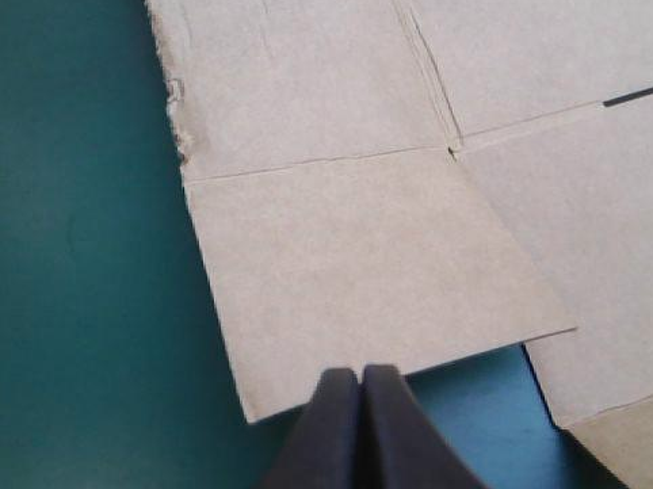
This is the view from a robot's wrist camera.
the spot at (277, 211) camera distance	22.2 cm
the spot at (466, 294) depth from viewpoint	21.2 cm
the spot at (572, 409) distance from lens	20.6 cm
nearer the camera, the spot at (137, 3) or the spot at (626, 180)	the spot at (626, 180)
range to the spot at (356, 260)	21.5 cm
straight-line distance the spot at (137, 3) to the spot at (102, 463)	16.8 cm
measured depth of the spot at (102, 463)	21.0 cm
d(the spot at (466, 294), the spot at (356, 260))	3.7 cm
